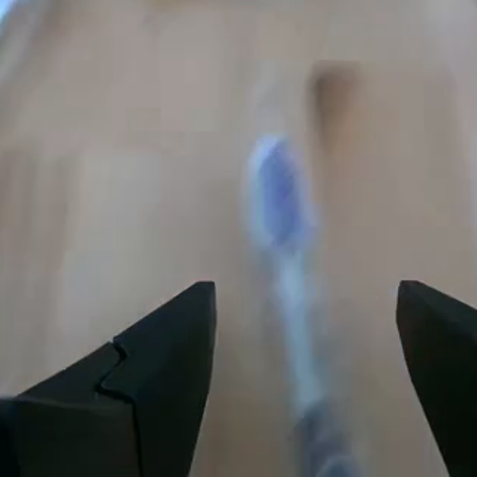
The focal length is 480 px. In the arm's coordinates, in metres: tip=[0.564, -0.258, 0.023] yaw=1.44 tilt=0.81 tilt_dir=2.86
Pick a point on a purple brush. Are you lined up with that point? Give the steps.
Purple brush: pixel (292, 298)
Where the gripper would land if lowered straight down: (293, 311)
Gap right in the picture: about 0.001 m
Gap up in the picture: about 0.003 m
Picture right, in the arm's axes = (cos(yaw), sin(yaw)) = (cos(1.44), sin(1.44)) = (0.130, 0.991)
Picture up, in the arm's axes = (-sin(yaw), cos(yaw)) = (-0.991, 0.130)
Move = gap right * picture right + gap up * picture up = 0.001 * (0.130, 0.991) + 0.003 * (-0.991, 0.130) = (-0.003, 0.001) m
New position = tip + move = (0.564, -0.258) + (-0.003, 0.001) = (0.561, -0.257) m
Distance to move = sqrt((-0.003)^2 + 0.001^2) = 0.003 m
Lined up (within 0.02 m)? 0.003 < 0.02, so yes
